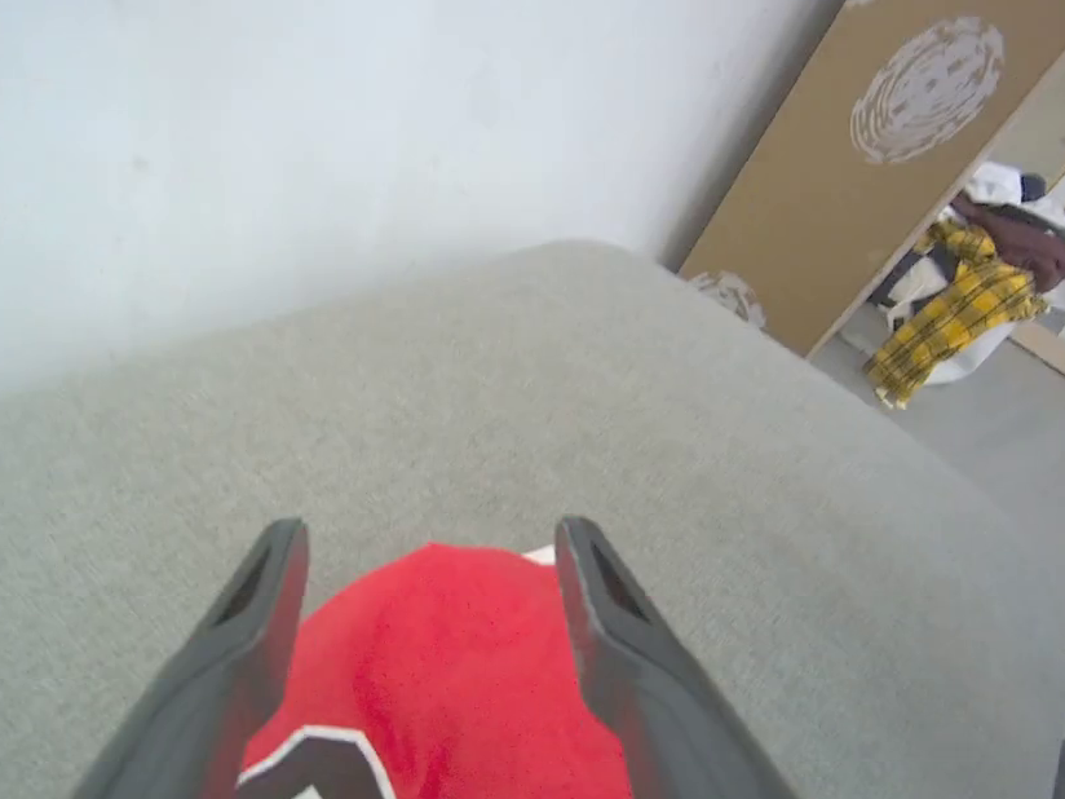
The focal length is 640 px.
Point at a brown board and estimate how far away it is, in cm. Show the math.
Pixel: (860, 150)
Edges: (806, 66), (955, 186)
Span in the image = √((955 - 806)² + (186 - 66)²) = 191 px
Actual span ≈ 23.8 cm
Depth = focal length × actual span / span in the image = 640 × 23.8 / 191 = 79.7 cm
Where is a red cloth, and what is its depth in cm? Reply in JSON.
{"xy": [438, 696], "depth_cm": 18.1}
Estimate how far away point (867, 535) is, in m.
0.37
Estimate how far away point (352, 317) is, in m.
0.40
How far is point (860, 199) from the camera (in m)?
0.83
